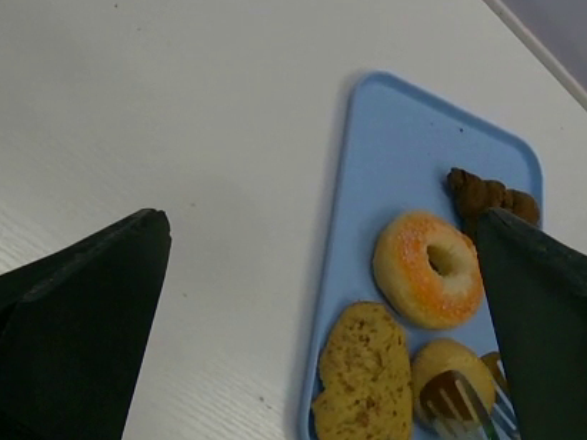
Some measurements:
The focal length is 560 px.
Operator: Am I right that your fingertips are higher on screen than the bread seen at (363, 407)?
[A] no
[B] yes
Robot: [B] yes
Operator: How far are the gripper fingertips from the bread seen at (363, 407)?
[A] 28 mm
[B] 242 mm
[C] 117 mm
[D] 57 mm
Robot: [B] 242 mm
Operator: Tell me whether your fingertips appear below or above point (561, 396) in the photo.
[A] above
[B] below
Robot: [A] above
